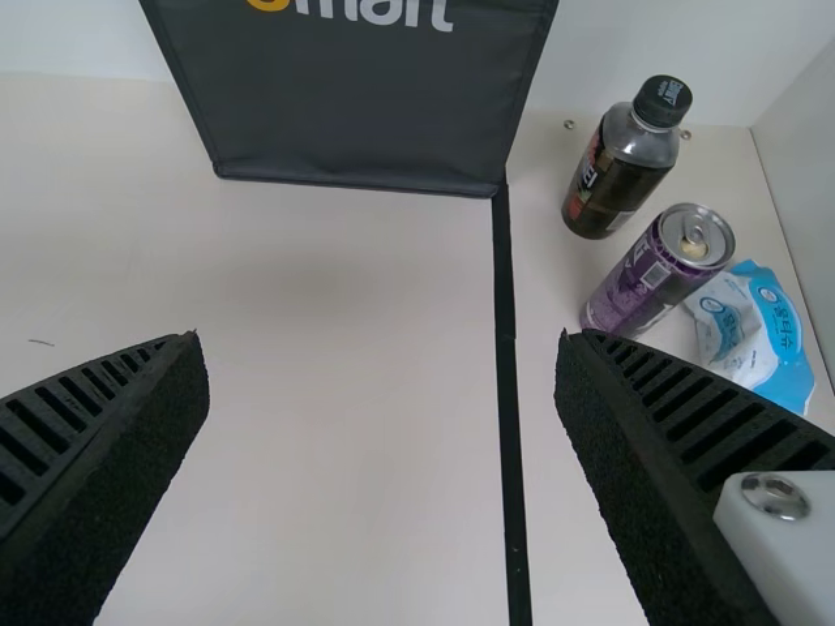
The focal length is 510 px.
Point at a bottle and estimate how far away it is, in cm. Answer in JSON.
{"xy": [625, 162], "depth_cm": 42.9}
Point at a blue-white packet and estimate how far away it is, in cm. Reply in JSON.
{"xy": [758, 337], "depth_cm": 41.5}
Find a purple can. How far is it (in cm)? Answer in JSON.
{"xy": [656, 273], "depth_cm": 36.5}
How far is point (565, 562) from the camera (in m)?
0.398
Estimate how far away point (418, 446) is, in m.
0.428
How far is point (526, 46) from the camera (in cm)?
39.5
